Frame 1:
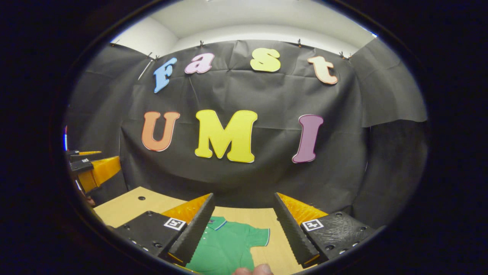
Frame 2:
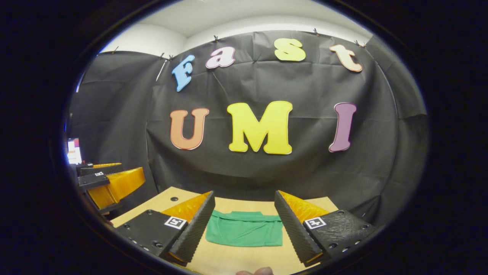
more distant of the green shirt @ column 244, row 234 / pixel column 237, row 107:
Pixel column 237, row 107
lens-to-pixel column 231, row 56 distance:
56.6 cm
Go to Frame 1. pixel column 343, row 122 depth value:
56.0 cm
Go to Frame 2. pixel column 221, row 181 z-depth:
71.9 cm
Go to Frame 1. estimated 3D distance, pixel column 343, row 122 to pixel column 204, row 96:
82.7 cm
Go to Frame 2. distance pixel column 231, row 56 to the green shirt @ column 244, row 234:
104.7 cm
